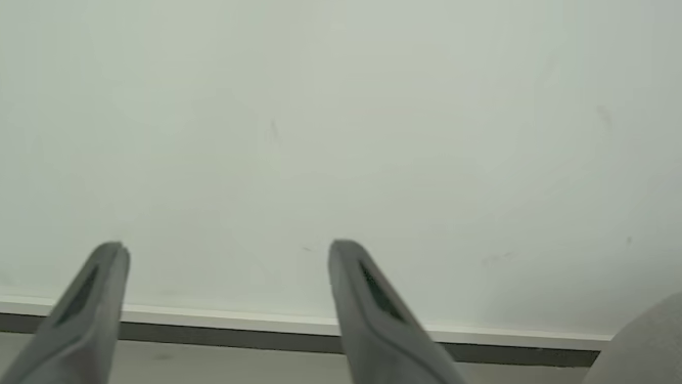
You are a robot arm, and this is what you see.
The range from the camera to the spot at pixel column 675, row 210 is 84.8 centimetres.
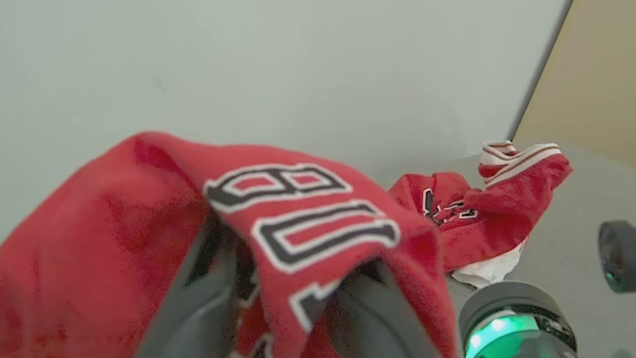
The range from the camera to the spot at pixel column 114, row 41 is 60.5 centimetres.
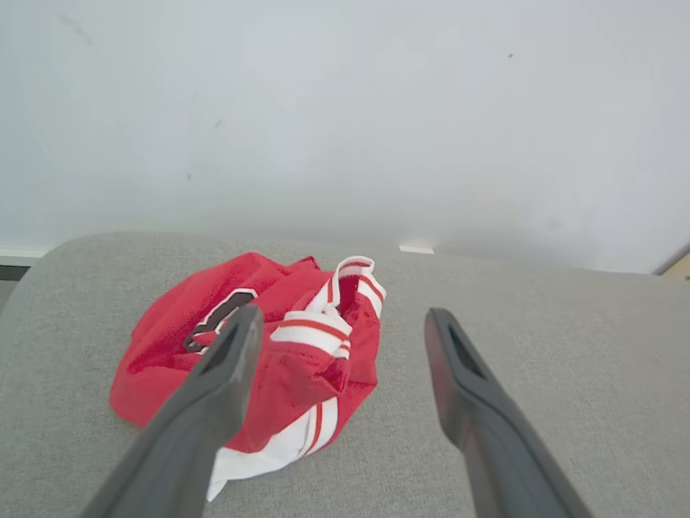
The range from the camera to the spot at pixel column 41, row 82 is 42.1 centimetres.
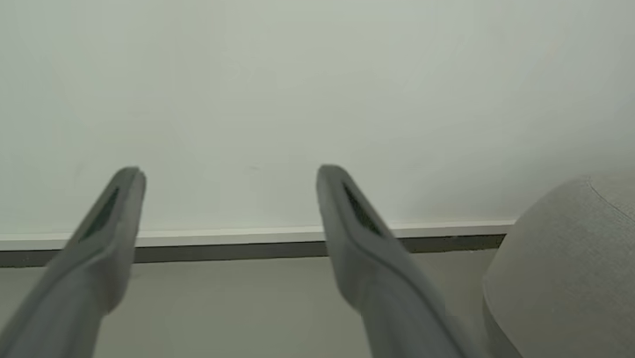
The range from the camera to the spot at pixel column 566, row 65 is 77.5 centimetres.
